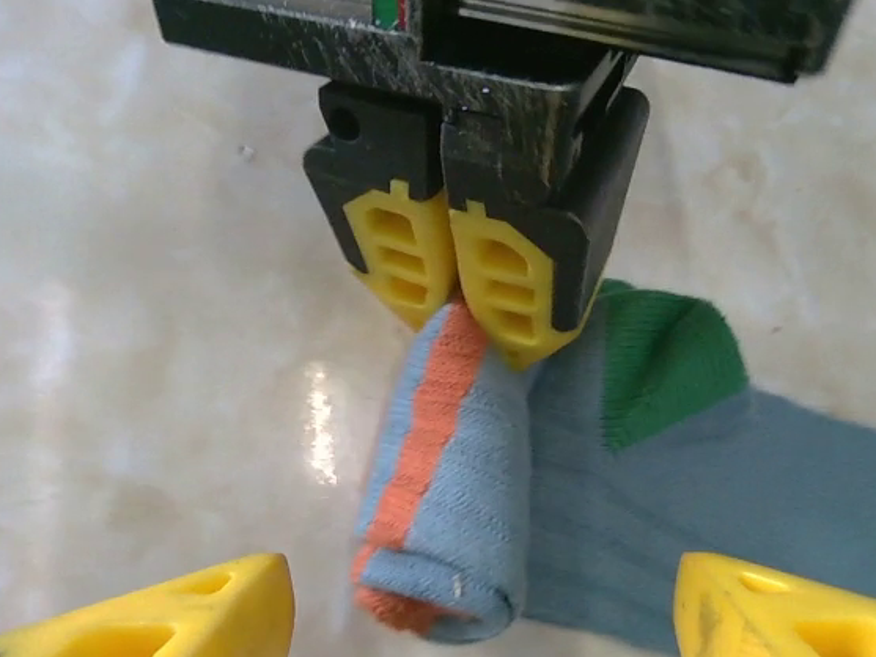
[request] how far is the blue-teal sock seen at (716, 472) in front of gripper along the direction its pointing
[reply] Roughly 0.080 m ahead of the tips.
[request] The distance from the gripper fingertips to the short tube seen at (449, 488) is what?
[reply] Approximately 0.035 m.
[request] If the gripper were to line up with the blue-teal sock seen at (716, 472), would it shift left or right?
[reply] Right.
